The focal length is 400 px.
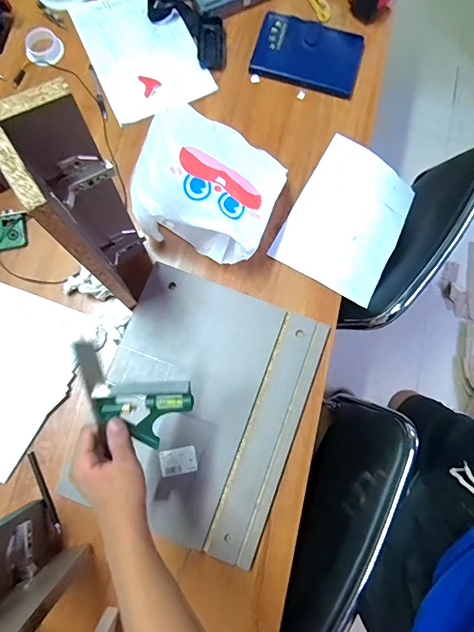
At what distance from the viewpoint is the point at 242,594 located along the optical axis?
60.7 centimetres

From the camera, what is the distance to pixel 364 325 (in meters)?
0.729

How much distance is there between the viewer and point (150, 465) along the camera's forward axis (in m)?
0.628

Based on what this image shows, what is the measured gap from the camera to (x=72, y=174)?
17.09 inches

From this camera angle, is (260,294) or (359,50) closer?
(260,294)

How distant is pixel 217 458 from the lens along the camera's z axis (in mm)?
650

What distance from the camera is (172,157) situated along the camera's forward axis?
60.2cm

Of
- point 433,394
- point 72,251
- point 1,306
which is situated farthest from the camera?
point 433,394

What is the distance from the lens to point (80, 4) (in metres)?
0.804

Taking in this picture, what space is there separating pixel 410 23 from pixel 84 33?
1283mm

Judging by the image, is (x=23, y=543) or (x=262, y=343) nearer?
(x=23, y=543)

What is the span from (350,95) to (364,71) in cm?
6.5

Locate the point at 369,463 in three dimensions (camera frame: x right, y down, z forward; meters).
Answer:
(0.218, 0.244, 0.654)

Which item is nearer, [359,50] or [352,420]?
[352,420]

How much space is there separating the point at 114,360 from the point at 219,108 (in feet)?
1.732

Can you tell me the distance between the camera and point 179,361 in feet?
2.172

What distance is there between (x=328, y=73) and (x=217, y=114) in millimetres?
235

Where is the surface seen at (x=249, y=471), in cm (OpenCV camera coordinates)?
(2.0, 25.3, 64.7)

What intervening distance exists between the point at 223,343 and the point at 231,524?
0.946ft

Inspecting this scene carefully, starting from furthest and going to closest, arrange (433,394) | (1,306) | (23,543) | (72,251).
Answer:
(433,394) > (1,306) > (23,543) > (72,251)

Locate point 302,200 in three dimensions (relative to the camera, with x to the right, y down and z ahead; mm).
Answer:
(126, -222, 757)

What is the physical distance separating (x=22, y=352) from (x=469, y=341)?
1.394 meters

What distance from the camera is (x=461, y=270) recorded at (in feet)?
4.803
